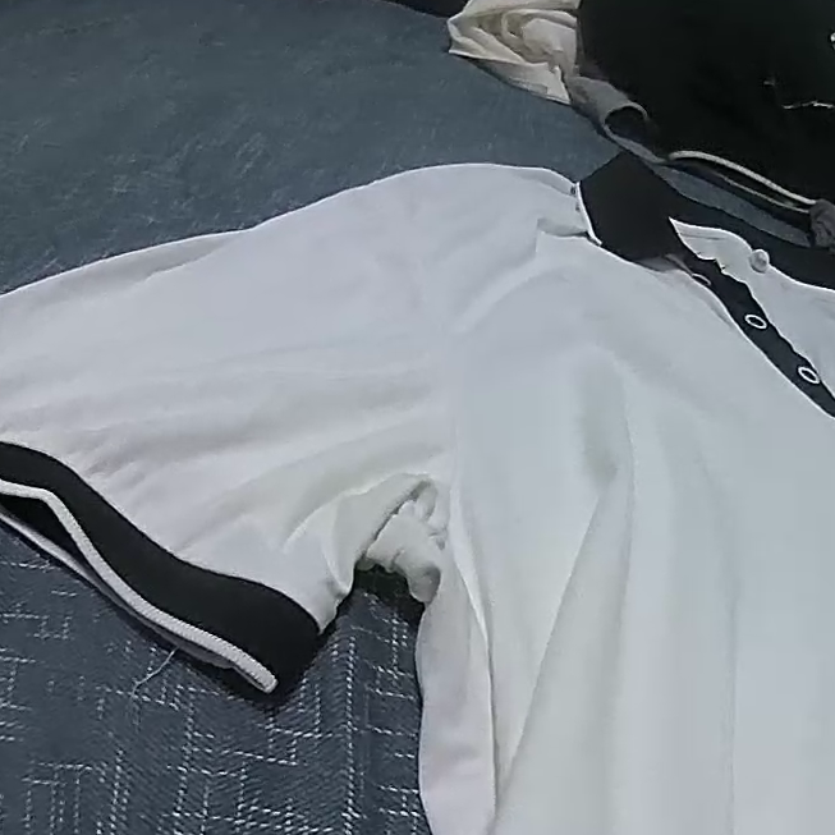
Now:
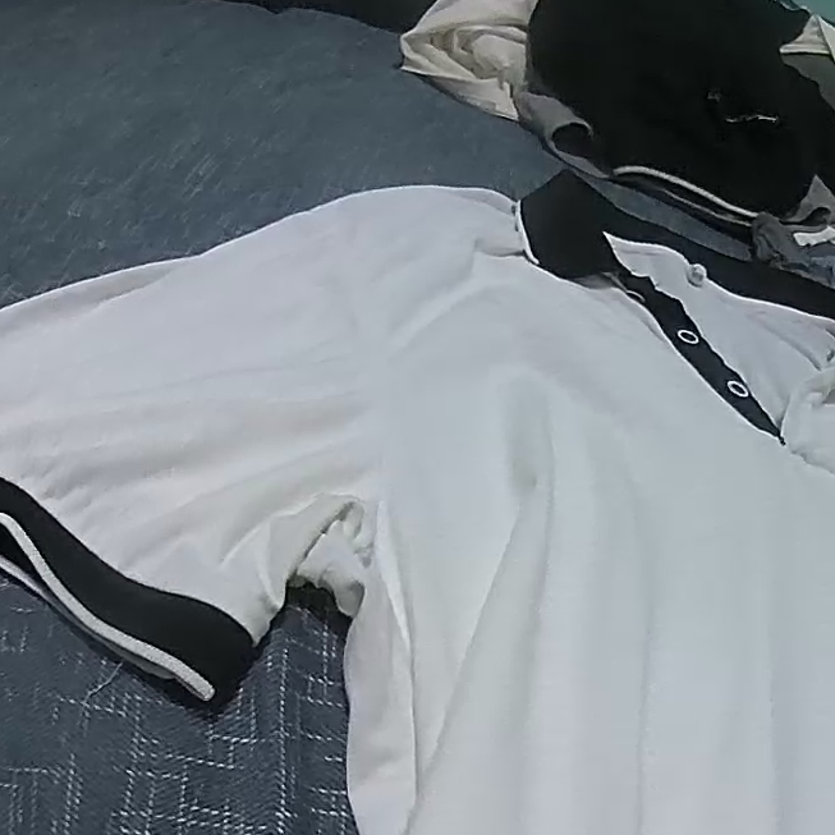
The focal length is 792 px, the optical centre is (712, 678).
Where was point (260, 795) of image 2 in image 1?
[325, 795]
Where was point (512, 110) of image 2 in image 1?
[564, 94]
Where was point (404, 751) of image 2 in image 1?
[482, 747]
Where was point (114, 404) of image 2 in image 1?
[166, 378]
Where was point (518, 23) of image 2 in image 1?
[568, 7]
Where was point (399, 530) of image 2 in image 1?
[473, 514]
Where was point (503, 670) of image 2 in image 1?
[585, 662]
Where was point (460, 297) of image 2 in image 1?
[527, 276]
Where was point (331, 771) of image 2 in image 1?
[402, 769]
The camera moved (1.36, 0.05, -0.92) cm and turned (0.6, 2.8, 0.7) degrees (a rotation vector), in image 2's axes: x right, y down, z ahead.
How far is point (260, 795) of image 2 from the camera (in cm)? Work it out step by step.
Match in image 1: (325, 795)
Lens distortion: too large to triangulate
Estimated depth ~ 15.4 cm
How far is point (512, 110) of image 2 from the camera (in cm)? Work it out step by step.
Match in image 1: (564, 94)
Lens distortion: too large to triangulate
Estimated depth ~ 49.8 cm
